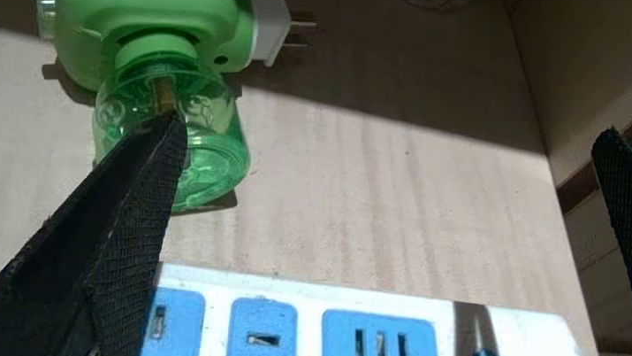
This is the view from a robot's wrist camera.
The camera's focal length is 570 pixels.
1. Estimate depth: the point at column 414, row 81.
269 millimeters
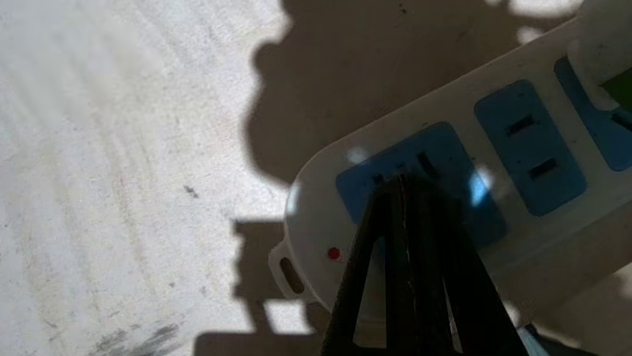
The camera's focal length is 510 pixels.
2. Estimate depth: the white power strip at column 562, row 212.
137 millimeters
